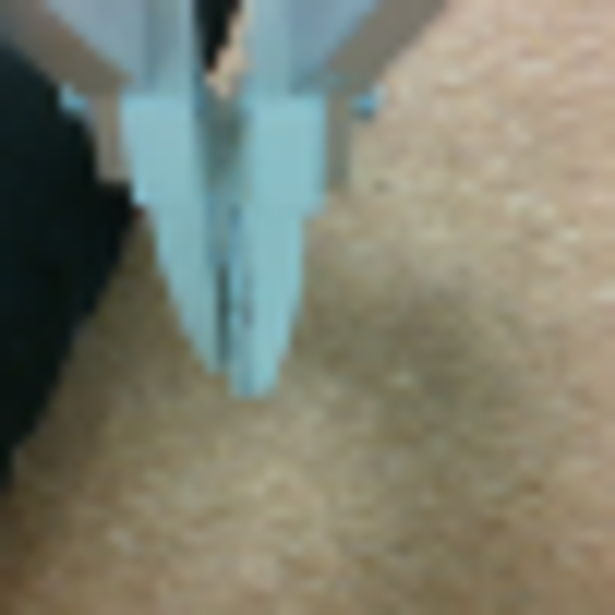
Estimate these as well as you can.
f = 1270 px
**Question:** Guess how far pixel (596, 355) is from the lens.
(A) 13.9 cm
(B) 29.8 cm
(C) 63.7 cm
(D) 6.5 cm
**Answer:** B

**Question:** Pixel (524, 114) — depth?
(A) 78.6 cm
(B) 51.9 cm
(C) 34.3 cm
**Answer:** C

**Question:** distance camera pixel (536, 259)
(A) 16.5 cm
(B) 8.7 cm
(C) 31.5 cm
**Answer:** C

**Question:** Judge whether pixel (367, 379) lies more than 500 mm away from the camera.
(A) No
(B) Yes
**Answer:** A

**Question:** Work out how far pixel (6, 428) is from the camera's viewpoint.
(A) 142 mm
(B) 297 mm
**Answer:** B

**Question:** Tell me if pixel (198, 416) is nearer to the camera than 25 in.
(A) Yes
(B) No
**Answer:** A

